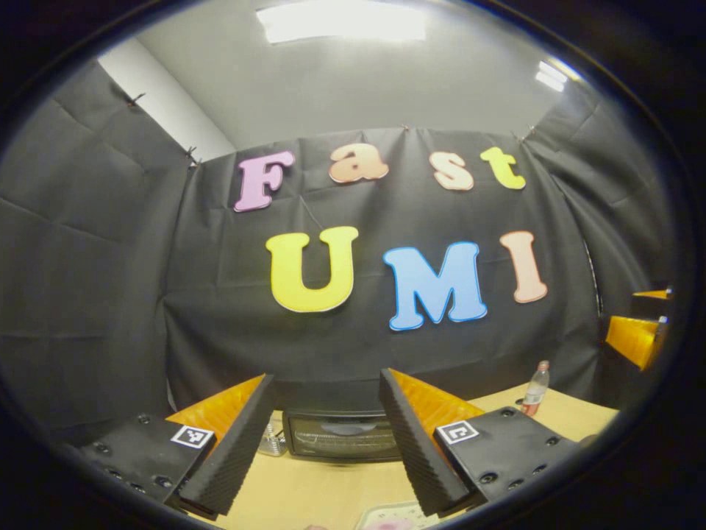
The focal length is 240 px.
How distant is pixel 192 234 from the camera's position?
881 mm

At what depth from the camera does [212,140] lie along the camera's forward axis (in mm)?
1772

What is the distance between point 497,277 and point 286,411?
85.8cm

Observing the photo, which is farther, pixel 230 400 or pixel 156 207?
pixel 156 207

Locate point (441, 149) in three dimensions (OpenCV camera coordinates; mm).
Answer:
(478, -667, 1022)

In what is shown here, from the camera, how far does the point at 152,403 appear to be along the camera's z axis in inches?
19.74

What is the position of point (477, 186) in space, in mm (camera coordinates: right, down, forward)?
(595, -410, 936)

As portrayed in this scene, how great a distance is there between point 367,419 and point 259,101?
9.032 feet

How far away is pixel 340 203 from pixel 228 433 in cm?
93.3

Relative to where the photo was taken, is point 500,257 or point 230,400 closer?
point 230,400

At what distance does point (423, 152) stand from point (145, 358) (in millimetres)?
1613

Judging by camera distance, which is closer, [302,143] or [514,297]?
[514,297]

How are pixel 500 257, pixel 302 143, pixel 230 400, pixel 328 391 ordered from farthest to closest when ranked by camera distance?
pixel 302 143, pixel 500 257, pixel 328 391, pixel 230 400

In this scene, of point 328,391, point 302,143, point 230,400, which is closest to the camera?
point 230,400

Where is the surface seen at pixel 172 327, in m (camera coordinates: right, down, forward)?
(-0.746, 0.299, 0.739)

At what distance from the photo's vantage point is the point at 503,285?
776 millimetres

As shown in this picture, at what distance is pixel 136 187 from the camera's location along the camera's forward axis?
0.643 meters

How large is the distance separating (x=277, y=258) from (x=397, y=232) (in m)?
0.467

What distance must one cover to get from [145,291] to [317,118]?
236.4 cm

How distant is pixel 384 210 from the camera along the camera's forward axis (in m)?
0.913

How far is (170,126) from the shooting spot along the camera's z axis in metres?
1.160

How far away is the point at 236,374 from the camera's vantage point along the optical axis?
0.727 m

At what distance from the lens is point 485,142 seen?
104.9 cm
